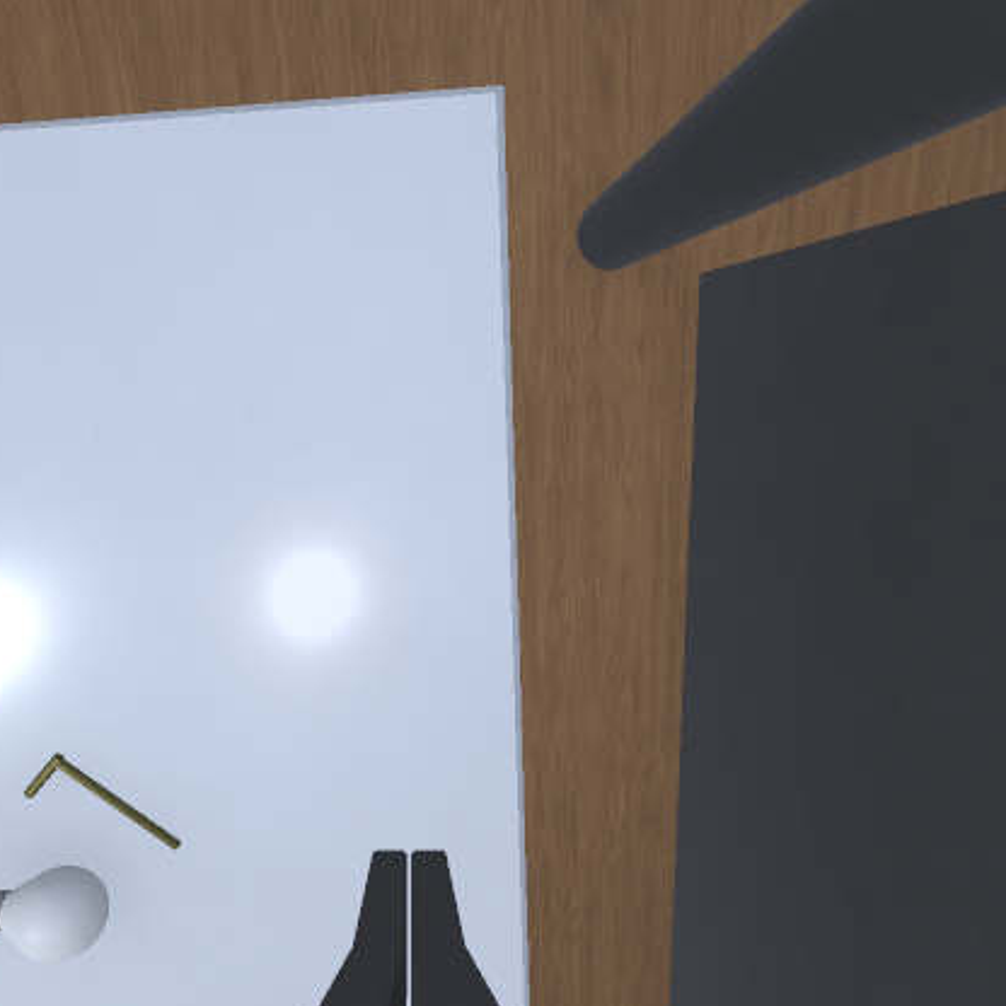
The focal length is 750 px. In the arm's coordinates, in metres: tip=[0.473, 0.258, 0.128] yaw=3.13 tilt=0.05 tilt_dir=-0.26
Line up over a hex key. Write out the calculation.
Hex key: pixel (102, 794)
Going straight down, the gripper lands at: (422, 689)
Offset right in the picture ≈ -0.098 m
Offset up in the picture ≈ -0.035 m
Picture right, in the arm's axes = (cos(yaw), sin(yaw)) = (cos(3.13), sin(3.13)) = (-1.000, 0.012)
Picture up, in the arm's axes = (-sin(yaw), cos(yaw)) = (-0.012, -1.000)
Move = offset right × picture right + offset up × picture up = -0.098 × (-1.000, 0.012) + (-0.035) × (-0.012, -1.000) = (0.098, 0.034) m
Target = tip + move = (0.473, 0.258) + (0.098, 0.034) = (0.571, 0.292) m
Distance to move = √(0.098² + 0.034²) = 0.104 m
Already lined up (within 0.02 m)? 0.104 ≥ 0.02, so no
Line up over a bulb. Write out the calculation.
Bulb: pixel (44, 912)
Going straight down, the gripper lands at: (422, 689)
Offset right in the picture ≈ -0.108 m
Offset up in the picture ≈ -0.061 m
Picture right, in the arm's axes = (cos(yaw), sin(yaw)) = (cos(3.13), sin(3.13)) = (-1.000, 0.012)
Picture up, in the arm's axes = (-sin(yaw), cos(yaw)) = (-0.012, -1.000)
Move = offset right × picture right + offset up × picture up = -0.108 × (-1.000, 0.012) + (-0.061) × (-0.012, -1.000) = (0.109, 0.060) m
Target = tip + move = (0.473, 0.258) + (0.109, 0.060) = (0.582, 0.318) m
Distance to move = √(0.109² + 0.060²) = 0.124 m
Already lined up (within 0.02 m)? 0.124 ≥ 0.02, so no
